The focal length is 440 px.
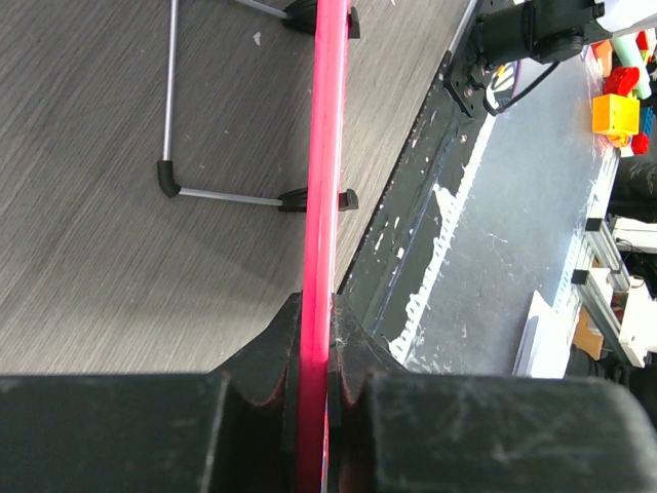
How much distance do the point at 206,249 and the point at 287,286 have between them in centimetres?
8.4

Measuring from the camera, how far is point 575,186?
81.1cm

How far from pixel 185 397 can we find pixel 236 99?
0.34m

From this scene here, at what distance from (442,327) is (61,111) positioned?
1.481 feet

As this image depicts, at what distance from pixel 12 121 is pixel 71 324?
12.4 cm

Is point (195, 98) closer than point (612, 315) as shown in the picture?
Yes

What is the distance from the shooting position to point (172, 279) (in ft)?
1.04

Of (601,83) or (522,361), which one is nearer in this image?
(522,361)

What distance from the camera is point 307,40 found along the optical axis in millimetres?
388

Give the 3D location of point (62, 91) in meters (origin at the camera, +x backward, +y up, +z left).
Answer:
(-0.264, 0.094, 0.162)

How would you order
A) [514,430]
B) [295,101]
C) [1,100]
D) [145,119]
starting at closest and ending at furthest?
[514,430]
[1,100]
[145,119]
[295,101]

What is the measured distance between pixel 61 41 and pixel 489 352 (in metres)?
0.59

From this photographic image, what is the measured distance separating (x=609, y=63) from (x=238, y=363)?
1.07m

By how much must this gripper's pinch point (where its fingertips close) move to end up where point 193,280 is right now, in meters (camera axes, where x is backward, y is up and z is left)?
(-0.178, -0.007, 0.094)

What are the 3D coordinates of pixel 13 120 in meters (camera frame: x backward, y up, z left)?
(-0.248, 0.072, 0.180)

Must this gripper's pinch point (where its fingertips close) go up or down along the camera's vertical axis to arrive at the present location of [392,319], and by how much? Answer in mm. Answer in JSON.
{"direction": "down", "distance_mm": 60}

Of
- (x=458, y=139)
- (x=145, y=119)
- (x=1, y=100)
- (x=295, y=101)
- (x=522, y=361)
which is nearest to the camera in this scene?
(x=1, y=100)

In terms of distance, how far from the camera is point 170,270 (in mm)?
314

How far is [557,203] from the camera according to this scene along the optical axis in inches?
30.07

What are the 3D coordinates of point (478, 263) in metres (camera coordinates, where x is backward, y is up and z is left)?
(-0.597, -0.023, -0.201)

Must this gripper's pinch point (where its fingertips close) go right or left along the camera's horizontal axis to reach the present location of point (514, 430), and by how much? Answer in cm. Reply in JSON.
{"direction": "right", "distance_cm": 1.9}

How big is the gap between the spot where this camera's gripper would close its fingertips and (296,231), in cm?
24.3

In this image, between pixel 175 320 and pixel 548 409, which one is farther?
pixel 175 320

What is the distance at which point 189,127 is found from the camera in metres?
0.32

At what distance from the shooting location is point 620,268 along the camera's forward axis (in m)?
0.93

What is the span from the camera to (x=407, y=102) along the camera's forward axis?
1.591ft

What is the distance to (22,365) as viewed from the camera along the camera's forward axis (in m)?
0.26
